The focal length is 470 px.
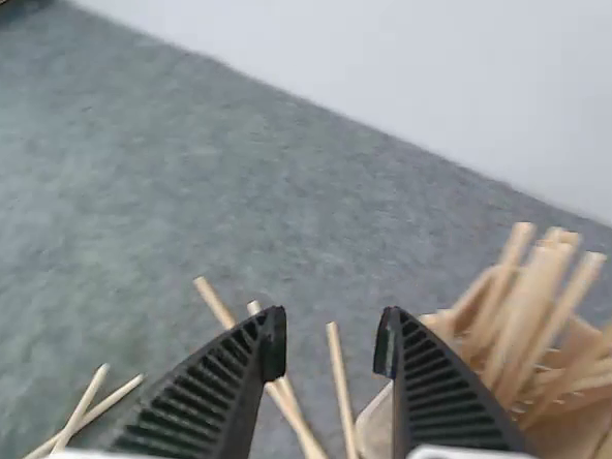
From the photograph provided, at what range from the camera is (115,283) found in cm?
35.0

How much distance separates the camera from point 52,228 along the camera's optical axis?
0.37 m

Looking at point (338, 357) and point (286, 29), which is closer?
point (338, 357)

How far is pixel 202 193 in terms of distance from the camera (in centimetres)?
39.3

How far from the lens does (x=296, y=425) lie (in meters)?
0.31

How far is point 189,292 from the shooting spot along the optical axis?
35.0cm

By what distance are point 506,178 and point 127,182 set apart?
33.3cm

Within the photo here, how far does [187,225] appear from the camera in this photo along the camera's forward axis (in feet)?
1.24

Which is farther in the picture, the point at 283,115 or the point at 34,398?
the point at 283,115

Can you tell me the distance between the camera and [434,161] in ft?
1.40

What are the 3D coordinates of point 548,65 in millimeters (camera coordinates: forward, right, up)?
(338, 175, 118)

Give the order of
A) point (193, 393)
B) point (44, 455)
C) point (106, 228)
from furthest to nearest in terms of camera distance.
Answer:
point (106, 228), point (44, 455), point (193, 393)

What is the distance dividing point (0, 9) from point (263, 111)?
31.4cm

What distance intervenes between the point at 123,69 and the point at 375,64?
0.805ft

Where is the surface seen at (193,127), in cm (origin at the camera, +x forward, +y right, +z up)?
(43.0, -10.3, 9.3)

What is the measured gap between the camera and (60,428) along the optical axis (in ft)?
0.98

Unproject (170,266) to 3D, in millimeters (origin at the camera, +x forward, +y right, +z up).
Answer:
(359, -104, -28)

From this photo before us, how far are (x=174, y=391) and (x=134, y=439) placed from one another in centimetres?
1.3

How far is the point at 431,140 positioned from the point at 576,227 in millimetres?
145

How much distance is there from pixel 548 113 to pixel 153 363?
0.35m

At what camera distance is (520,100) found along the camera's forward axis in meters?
0.37

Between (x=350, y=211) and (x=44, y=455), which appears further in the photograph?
(x=350, y=211)

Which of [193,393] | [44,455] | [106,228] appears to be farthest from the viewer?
[106,228]
